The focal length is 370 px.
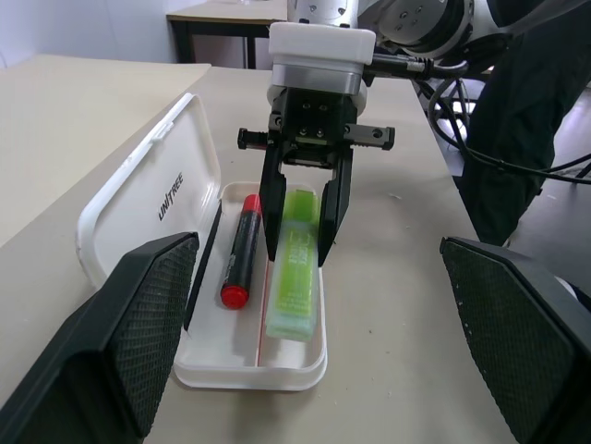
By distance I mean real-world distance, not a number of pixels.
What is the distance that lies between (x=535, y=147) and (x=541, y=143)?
0.02 m

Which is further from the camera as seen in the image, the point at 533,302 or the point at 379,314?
the point at 379,314

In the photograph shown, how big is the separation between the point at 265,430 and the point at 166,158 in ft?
0.53

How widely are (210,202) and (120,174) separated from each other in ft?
0.45

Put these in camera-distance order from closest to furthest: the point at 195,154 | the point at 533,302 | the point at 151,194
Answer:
the point at 533,302
the point at 151,194
the point at 195,154

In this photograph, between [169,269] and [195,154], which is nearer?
[169,269]

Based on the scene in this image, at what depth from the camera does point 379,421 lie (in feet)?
0.63

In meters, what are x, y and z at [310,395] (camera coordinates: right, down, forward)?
(0.009, 0.095, 0.201)

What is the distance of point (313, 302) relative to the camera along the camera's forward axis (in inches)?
7.02

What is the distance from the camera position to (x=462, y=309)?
0.09 meters

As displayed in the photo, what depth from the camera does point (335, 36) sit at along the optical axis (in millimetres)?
164

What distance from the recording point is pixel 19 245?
30.1 cm

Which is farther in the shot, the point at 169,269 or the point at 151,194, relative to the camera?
the point at 151,194

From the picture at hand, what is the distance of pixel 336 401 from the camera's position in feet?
0.65

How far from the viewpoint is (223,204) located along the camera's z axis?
0.34 metres

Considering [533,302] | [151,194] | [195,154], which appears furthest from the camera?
[195,154]

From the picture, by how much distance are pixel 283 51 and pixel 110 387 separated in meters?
0.16

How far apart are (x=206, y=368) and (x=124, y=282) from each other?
0.485ft

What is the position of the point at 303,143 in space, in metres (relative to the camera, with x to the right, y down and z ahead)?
(0.005, -0.045, 0.207)

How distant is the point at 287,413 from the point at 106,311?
160 millimetres

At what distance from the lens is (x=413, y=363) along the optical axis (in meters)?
0.22

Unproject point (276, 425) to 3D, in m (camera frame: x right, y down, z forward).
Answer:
(-0.009, 0.104, 0.188)

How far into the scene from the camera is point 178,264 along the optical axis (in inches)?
3.49
